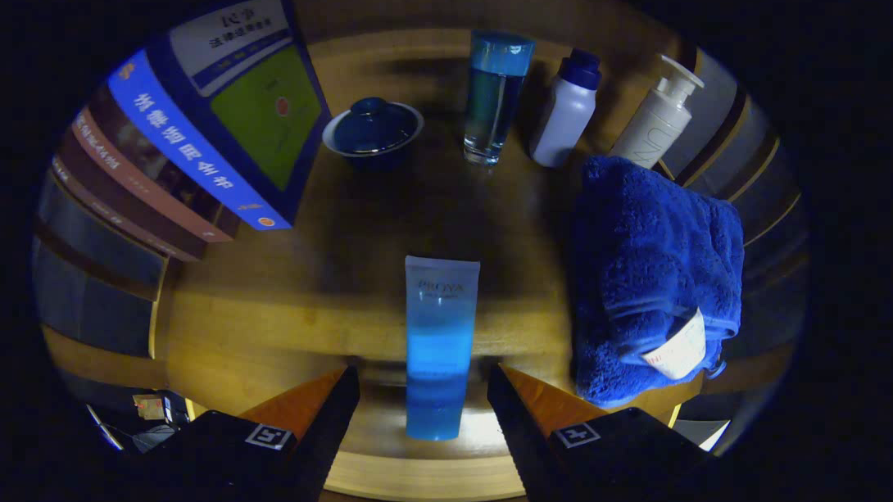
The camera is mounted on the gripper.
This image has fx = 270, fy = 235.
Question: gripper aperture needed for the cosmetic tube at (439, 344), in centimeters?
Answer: Approx. 3.7 cm.

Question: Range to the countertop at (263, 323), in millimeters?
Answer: Approx. 169 mm.

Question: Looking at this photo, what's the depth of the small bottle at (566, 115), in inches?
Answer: Approx. 5.5 in.

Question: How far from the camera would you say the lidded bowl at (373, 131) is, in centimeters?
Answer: Approx. 16.1 cm.

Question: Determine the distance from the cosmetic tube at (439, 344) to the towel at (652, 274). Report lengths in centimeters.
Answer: Approx. 12.1 cm.

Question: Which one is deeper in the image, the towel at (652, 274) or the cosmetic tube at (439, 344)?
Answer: The cosmetic tube.

